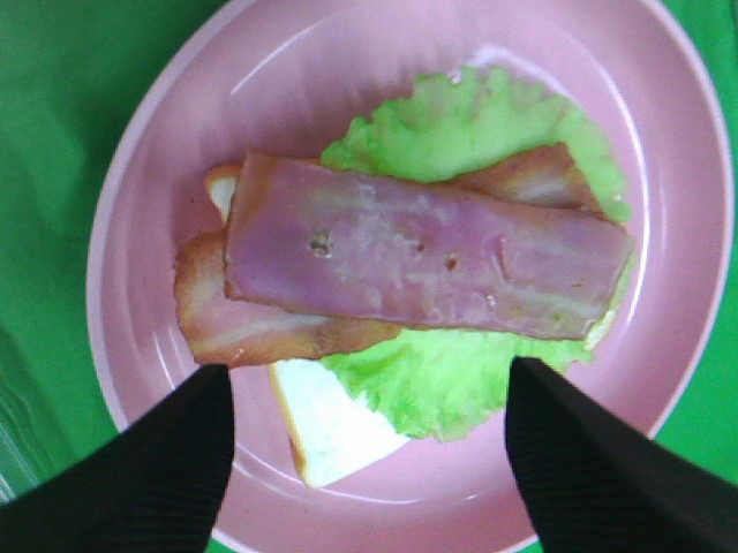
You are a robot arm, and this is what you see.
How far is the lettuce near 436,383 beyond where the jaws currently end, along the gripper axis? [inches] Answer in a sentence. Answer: The remaining forward travel before the fingers are even with the lettuce near 436,383 is 2.3 in.
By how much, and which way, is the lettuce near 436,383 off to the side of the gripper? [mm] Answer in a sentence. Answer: The horizontal offset in the image from the tool tip to the lettuce near 436,383 is 24 mm right.
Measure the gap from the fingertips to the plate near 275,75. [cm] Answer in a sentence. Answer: The gap between the jaw tips and the plate near 275,75 is about 9.8 cm.
